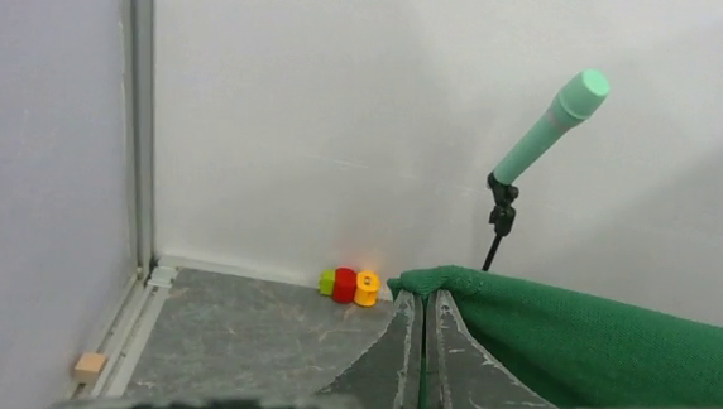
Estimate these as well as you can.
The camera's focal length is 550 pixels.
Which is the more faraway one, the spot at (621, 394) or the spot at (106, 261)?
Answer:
The spot at (106, 261)
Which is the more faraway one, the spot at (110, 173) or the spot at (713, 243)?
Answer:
The spot at (713, 243)
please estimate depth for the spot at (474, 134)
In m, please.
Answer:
0.825m
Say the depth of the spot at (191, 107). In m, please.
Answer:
0.824m
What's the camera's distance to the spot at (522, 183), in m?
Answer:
0.867m
